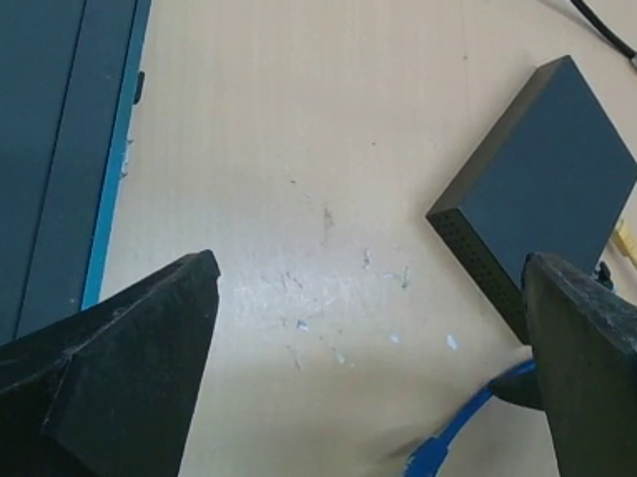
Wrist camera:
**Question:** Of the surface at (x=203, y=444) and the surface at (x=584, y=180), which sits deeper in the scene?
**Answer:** The surface at (x=584, y=180).

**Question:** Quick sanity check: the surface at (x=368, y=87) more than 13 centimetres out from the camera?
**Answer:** Yes

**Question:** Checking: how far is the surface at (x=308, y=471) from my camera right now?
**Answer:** The surface at (x=308, y=471) sits about 28.1 centimetres away.

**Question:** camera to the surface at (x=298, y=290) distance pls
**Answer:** 29.2 centimetres or so.

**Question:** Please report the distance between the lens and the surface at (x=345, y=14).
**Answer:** Depth: 33.0 centimetres.

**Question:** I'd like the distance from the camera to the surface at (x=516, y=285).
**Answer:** Its depth is about 33.3 centimetres.

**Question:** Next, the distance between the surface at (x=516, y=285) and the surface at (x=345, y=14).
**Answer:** I'd say 16.7 centimetres.

